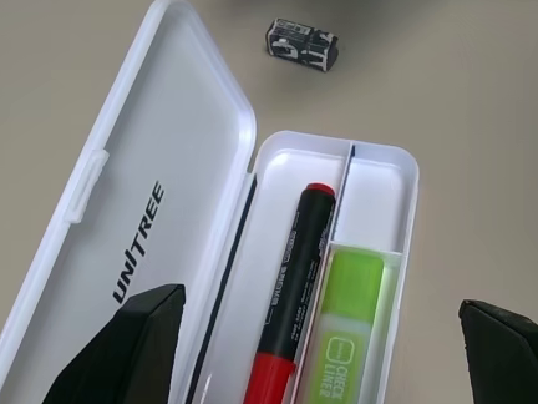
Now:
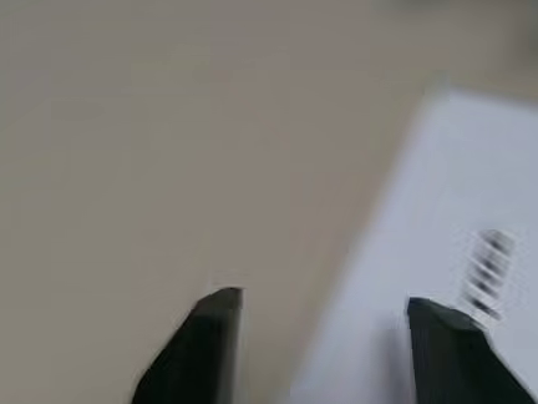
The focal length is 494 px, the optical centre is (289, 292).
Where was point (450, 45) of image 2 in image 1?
[302, 87]
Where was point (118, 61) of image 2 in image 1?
[32, 130]
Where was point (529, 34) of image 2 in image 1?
[363, 70]
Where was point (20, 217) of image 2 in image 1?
out of view
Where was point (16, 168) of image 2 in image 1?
out of view
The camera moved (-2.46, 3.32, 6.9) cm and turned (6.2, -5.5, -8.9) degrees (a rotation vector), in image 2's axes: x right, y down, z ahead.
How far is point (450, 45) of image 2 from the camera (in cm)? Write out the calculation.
Match in image 1: (302, 87)
Lens distortion: small
With the camera's turn undone = (302, 87) rotated by (-6.2, 5.5, 8.9) degrees = (375, 153)
Parallax in y = 153 − 45 = 108 px
Pixels from centre = 153 − 292 = -139 px
Depth = (focal length × move down − pixels from centre × move ahead) ÷ parallax = (494 × 3.32 − (-139) × 6.9) ÷ 108 = (1640.08 − (-959.1)) ÷ 108 = 2599.18 ÷ 108 = 24.1 cm
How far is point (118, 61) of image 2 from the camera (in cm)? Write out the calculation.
Match in image 1: (32, 130)
Lens distortion: small
With the camera's turn undone = (32, 130) rotated by (-6.2, 5.5, 8.9) degrees = (118, 161)
Parallax in y = 161 − 61 = 100 px
Pixels from centre = 161 − 292 = -131 px
Depth = (focal length × move down − pixels from centre × move ahead) ÷ parallax = (494 × 3.32 − (-131) × 6.9) ÷ 100 = (1640.08 − (-903.9)) ÷ 100 = 2543.98 ÷ 100 = 25.4 cm
